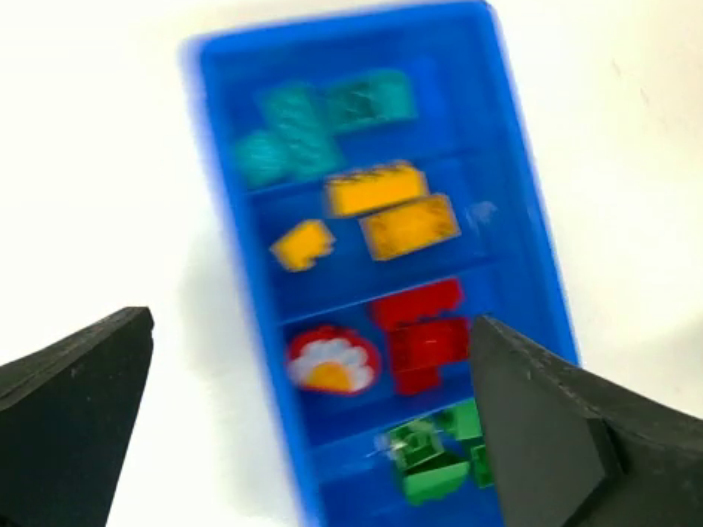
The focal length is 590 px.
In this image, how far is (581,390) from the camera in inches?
3.71

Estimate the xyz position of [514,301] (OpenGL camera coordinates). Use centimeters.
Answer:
(11.9, -2.8, -43.4)

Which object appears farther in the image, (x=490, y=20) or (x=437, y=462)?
(x=437, y=462)

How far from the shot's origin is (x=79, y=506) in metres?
0.11

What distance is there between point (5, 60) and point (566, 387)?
0.42m

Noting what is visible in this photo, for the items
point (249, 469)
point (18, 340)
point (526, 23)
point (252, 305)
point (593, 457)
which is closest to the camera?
point (593, 457)

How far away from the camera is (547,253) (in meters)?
0.39

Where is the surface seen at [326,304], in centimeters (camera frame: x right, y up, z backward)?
(-1.8, -2.9, -41.8)

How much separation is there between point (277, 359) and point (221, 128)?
13.9 centimetres

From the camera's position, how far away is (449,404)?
0.40 meters

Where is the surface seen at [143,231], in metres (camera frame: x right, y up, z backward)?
(-0.146, 0.022, -0.404)

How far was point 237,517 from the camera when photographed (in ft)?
1.36

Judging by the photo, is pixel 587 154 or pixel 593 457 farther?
pixel 587 154

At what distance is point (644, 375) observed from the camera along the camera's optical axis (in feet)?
1.65

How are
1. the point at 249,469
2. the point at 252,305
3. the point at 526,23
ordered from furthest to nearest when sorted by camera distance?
the point at 526,23, the point at 249,469, the point at 252,305

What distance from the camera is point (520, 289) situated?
0.42 m

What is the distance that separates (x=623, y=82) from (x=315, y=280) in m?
0.32

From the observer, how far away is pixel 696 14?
531 millimetres

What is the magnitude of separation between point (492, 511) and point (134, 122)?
365 mm

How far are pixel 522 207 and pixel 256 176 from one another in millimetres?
180

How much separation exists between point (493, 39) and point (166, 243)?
26.2 cm

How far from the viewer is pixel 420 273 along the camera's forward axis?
1.462 ft

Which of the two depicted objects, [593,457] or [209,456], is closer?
[593,457]
